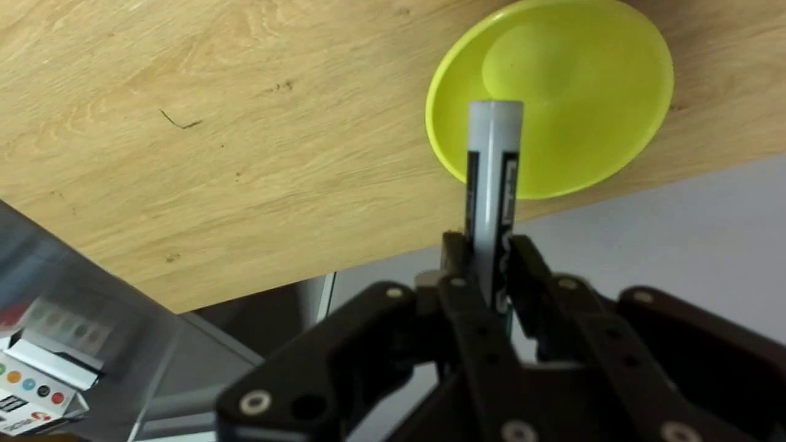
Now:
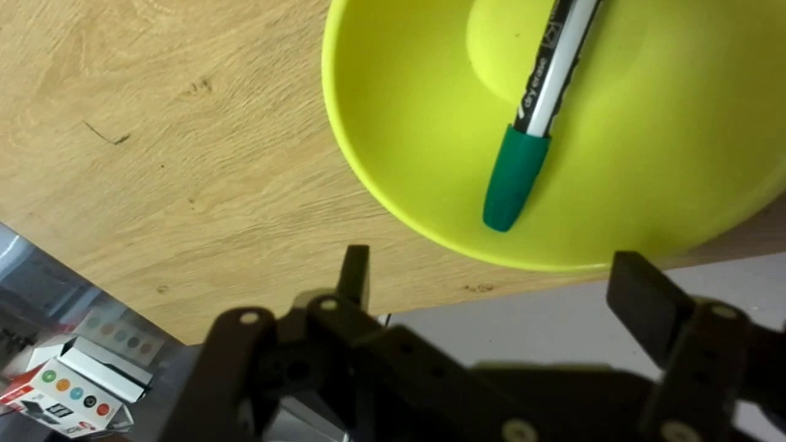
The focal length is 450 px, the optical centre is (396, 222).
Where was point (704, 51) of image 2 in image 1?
[607, 83]
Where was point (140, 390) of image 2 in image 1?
[93, 377]
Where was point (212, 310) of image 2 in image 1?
[218, 274]
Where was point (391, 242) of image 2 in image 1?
[401, 200]
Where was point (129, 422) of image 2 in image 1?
[83, 409]
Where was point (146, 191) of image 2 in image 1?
[196, 167]
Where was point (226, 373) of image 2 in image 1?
on the gripper
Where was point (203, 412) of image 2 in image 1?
on the gripper
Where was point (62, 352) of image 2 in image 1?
[10, 345]
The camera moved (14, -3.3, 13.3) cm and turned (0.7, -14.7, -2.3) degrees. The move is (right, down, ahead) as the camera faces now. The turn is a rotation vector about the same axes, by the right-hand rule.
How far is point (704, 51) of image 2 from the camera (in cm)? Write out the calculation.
Match in image 1: (607, 83)
Lens distortion: small
With the camera's turn undone = (607, 83) rotated by (-0.7, 14.7, 2.3) degrees = (777, 77)
Shift in x = 777 - 704 = 73 px
Pixels from centre = 777 - 396 = 381 px
Depth = (focal length * move right - pixels from centre * move ahead) / shift = (450 * 14 - 381 * 13.3) / 73 = (6300 - 5067.3) / 73 = 1232.7 / 73 = 16.9 cm
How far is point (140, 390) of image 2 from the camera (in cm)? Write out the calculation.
Match in image 1: (93, 377)
Lens distortion: small
With the camera's turn undone = (93, 377) rotated by (-0.7, 14.7, 2.3) degrees = (233, 355)
Shift in x = 233 - 140 = 93 px
Pixels from centre = 233 - 396 = -163 px
Depth = (focal length * move right - pixels from centre * move ahead) / shift = (450 * 14 - (-163) * 13.3) / 93 = (6300 - (-2167.9)) / 93 = 8467.9 / 93 = 91.1 cm
